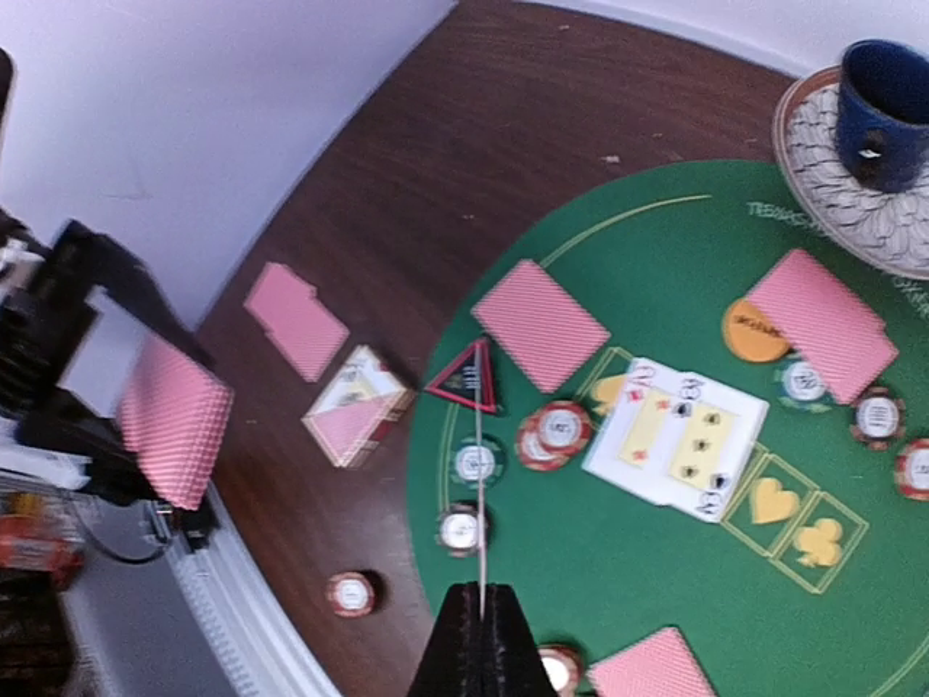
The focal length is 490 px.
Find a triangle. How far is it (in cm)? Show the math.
Pixel: (453, 384)
Opposite edges: (453, 362), (499, 410)
Apparent size = √((499 - 453)² + (410 - 362)²) = 66 px
True size ≈ 5.4 cm
Depth = focal length × true size / apparent size = 490 × 5.4 / 66 = 40.1 cm
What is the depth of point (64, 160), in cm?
41.1
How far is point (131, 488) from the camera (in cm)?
44.2
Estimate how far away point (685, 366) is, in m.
0.322
